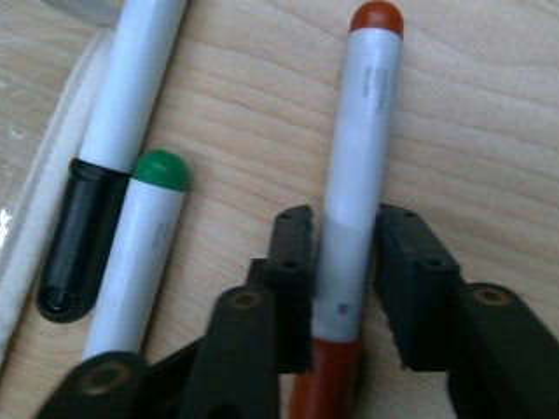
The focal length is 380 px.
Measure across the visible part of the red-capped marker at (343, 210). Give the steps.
Physical size ≈ 1.1 cm
Endpoints: (324, 207), (376, 215)
Apparent size = √((376 − 324)² + (215 − 207)²) = 53 px
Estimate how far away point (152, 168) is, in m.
0.105
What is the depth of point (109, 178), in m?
0.106
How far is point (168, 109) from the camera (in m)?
0.116
